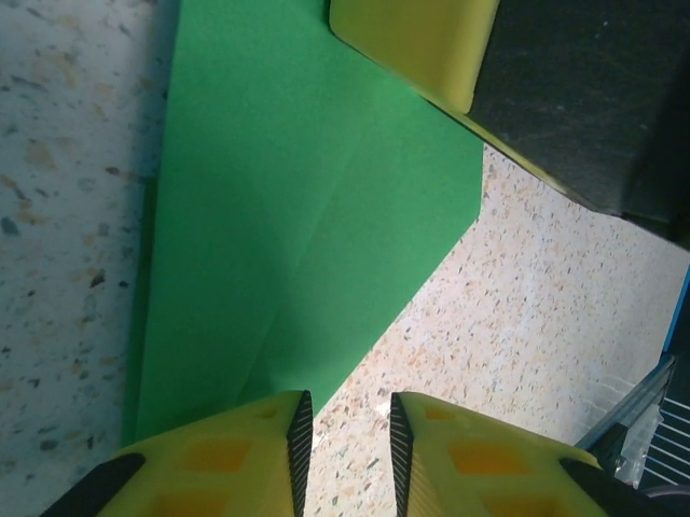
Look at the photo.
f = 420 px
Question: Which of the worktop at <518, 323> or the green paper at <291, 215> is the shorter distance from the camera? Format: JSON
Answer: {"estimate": "green paper"}

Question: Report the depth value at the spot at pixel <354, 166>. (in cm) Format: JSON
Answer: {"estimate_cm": 11}

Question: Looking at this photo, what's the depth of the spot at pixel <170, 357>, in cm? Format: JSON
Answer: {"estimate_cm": 9}

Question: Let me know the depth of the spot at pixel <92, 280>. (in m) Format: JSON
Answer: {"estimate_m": 0.07}

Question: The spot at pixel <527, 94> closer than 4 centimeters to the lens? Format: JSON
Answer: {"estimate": false}

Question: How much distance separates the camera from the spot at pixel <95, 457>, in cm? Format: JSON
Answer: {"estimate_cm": 8}

